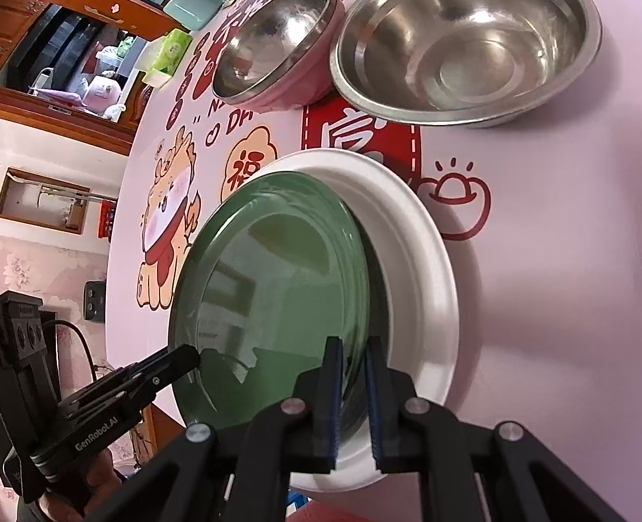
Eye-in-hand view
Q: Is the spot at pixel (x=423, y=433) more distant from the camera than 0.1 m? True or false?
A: false
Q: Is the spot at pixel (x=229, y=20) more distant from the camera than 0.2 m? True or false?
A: true
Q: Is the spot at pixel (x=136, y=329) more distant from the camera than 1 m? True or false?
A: false
